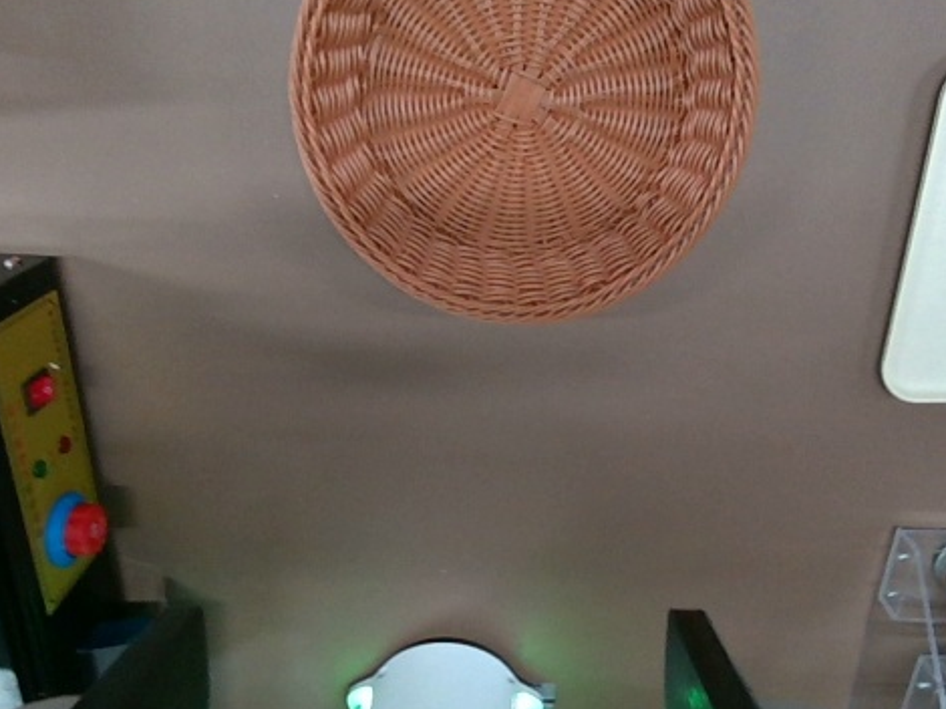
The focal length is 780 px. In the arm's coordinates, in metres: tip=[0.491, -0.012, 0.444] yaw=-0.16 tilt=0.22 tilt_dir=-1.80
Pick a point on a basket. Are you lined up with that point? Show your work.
Basket: at (526, 89)
Where the gripper would land: (488, 214)
Offset right in the image ≈ 0.027 m
Offset up in the image ≈ 0.085 m
Image right, in the arm's axes = (cos(yaw), sin(yaw)) = (cos(-0.16), sin(-0.16)) = (0.987, -0.159)
Image up, in the arm's axes = (-sin(yaw), cos(yaw)) = (0.159, 0.987)
Move = offset right × image right + offset up × image up = 0.027 × (0.987, -0.159) + 0.085 × (0.159, 0.987) = (0.040, 0.080) m
New position = tip + move = (0.491, -0.012) + (0.040, 0.080) = (0.531, 0.068) m
Distance to move = √(0.040² + 0.080²) = 0.089 m
Lined up (within 0.02 m)? 0.089 ≥ 0.02, so no
